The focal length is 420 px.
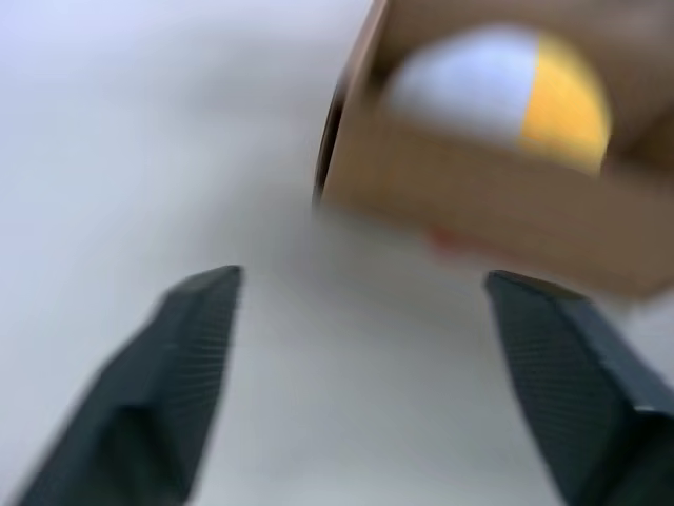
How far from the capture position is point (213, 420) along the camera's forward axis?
7.9cm

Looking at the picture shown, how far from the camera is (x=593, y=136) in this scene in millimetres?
171

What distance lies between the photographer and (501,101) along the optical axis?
162 millimetres

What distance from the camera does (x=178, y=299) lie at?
7.4cm

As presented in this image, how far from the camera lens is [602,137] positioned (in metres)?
0.178

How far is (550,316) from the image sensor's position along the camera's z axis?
7.2 centimetres

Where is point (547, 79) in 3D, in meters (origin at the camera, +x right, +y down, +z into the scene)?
(0.087, -0.073, 0.170)

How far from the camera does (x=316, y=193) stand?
7.04 inches

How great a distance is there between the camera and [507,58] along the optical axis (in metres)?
0.170

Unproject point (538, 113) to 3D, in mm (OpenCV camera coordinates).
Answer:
(80, -56, 163)

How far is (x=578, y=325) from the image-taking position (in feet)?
0.216

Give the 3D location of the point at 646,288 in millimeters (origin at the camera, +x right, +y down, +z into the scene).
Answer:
(122, 13, 161)
